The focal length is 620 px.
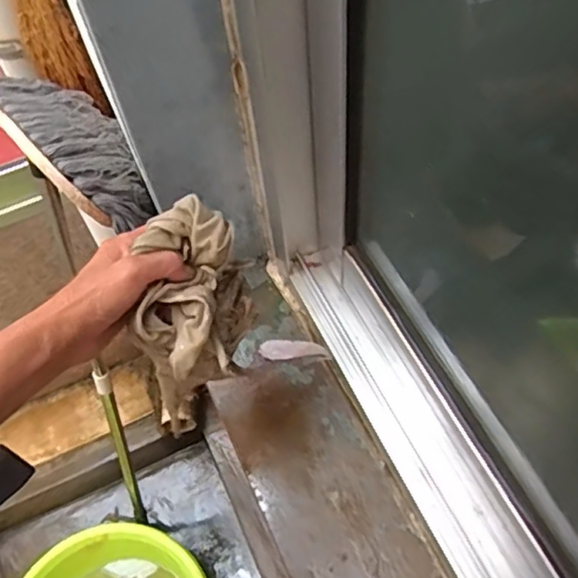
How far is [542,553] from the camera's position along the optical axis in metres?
0.490

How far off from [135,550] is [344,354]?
898mm

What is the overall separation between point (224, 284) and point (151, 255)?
0.071 metres

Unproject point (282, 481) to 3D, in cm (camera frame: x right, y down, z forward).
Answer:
(-0.6, 17.9, 57.6)

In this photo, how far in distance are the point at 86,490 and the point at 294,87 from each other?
1.196 meters

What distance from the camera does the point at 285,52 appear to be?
455mm

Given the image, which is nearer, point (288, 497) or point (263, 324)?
point (288, 497)

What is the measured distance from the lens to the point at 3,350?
0.405 metres

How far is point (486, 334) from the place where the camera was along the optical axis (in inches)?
25.49

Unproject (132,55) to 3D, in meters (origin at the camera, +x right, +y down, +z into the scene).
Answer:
(-0.112, -0.166, 0.440)

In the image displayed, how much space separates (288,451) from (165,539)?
824mm

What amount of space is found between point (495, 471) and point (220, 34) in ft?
1.368

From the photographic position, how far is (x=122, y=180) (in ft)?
1.940

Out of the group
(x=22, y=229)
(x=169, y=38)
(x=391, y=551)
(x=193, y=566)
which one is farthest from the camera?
(x=193, y=566)

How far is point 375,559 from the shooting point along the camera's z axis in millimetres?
524

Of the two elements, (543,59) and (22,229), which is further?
(22,229)

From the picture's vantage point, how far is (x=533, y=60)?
21.60 inches

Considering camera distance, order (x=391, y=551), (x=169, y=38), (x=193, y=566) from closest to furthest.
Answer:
(x=169, y=38)
(x=391, y=551)
(x=193, y=566)

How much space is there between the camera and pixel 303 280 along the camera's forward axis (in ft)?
2.067

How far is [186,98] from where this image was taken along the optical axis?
19.11 inches

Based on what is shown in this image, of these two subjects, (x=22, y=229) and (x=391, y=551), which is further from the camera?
(x=22, y=229)

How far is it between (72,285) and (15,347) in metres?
0.059

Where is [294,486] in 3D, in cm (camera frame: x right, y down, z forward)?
(0.5, 18.3, 57.2)
